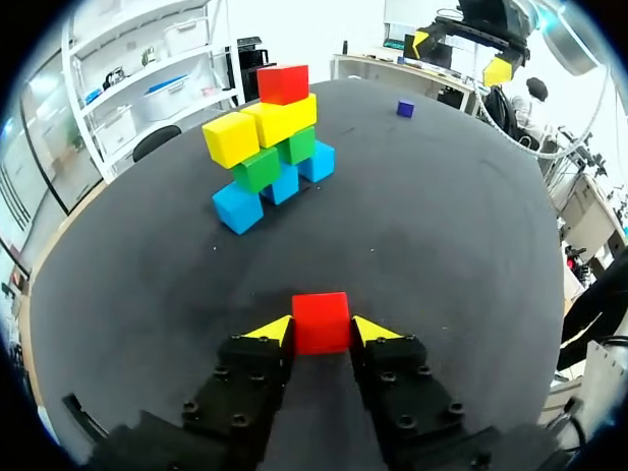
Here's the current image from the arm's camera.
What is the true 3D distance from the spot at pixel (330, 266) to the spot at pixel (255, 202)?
8.1 centimeters
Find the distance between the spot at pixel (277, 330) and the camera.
9.1 centimeters
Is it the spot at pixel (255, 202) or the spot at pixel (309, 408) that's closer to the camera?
The spot at pixel (309, 408)
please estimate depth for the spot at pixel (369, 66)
242.8 centimeters
